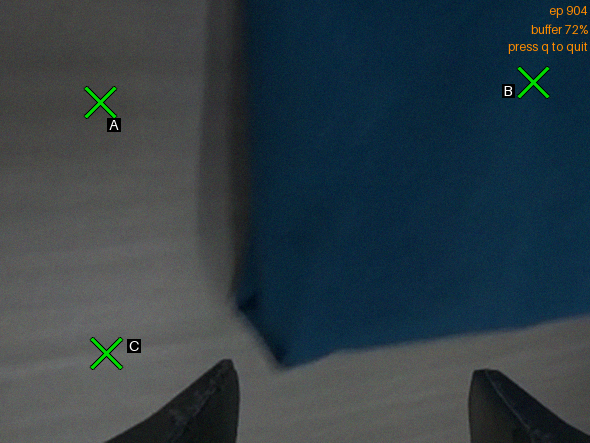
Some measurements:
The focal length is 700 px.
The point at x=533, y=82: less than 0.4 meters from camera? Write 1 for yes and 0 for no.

1

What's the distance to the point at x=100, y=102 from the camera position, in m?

About 0.204 meters.

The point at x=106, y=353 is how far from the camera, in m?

About 0.232 meters.

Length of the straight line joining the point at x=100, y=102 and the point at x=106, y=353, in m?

About 0.080 meters.

